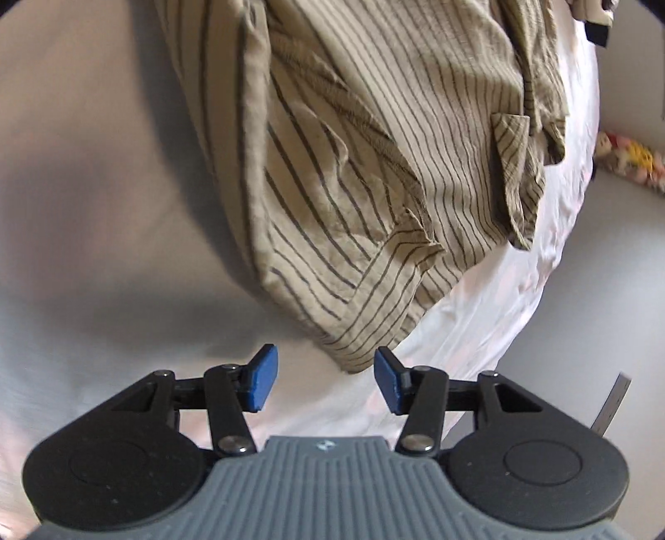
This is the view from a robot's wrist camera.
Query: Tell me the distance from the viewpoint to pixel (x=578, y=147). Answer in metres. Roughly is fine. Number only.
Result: 0.53
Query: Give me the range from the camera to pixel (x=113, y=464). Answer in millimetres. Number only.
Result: 41
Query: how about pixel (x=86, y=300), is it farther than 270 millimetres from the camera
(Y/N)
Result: N
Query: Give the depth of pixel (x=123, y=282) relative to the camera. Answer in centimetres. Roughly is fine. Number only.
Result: 13
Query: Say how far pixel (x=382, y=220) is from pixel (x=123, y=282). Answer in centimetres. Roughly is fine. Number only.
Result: 15
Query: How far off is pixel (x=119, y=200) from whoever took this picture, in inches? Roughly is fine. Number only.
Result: 5
